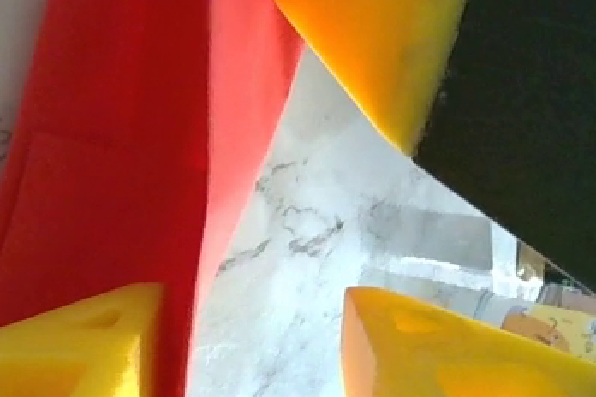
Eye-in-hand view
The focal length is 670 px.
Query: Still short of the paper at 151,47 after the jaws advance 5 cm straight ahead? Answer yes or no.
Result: No.
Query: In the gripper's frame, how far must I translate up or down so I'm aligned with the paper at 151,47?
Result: Go 3.2 cm up.
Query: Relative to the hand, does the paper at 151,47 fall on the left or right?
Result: I'm going with left.
